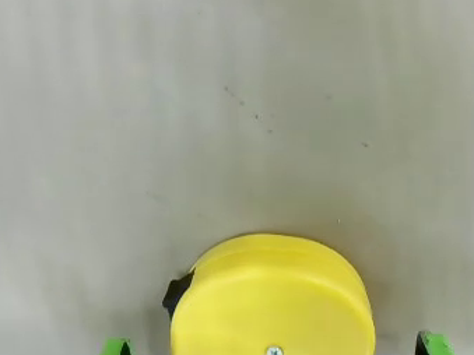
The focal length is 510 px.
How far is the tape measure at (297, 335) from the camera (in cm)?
13.9
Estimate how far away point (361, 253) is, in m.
0.145
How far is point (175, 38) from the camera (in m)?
0.122
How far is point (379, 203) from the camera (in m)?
0.138
